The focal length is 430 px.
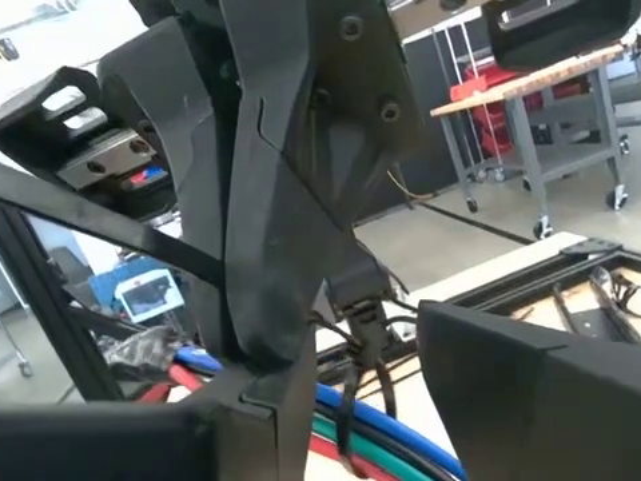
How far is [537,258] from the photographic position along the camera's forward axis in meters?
0.713

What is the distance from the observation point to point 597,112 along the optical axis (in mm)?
2907

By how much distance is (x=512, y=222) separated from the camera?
3237mm

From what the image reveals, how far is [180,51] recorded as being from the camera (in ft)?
0.324

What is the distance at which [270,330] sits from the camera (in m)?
0.072

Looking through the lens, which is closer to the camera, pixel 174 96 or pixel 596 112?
pixel 174 96

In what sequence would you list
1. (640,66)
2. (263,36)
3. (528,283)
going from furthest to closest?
(640,66) → (528,283) → (263,36)

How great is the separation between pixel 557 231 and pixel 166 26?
125.24 inches

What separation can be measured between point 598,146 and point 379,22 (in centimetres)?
351.4

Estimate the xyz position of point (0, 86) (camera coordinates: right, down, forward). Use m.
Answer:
(-2.713, -1.309, 3.668)

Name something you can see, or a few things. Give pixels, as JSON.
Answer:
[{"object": "cables", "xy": [361, 414]}]

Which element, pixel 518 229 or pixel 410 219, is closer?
pixel 518 229

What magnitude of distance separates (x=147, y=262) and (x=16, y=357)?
101.78 inches

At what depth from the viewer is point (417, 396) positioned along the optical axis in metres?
0.506

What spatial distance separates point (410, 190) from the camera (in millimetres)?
4600

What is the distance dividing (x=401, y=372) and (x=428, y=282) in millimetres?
2314

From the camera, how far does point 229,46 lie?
11.4 centimetres

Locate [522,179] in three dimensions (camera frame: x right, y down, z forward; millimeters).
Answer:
(1917, -575, 4061)
